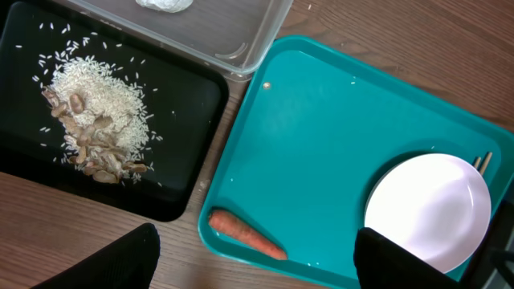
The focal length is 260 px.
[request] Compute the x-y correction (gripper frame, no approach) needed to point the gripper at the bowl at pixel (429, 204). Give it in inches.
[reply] Right: 9.9 in / down: 6.8 in
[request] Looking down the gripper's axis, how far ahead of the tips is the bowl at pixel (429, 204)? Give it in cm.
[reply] 23.3 cm
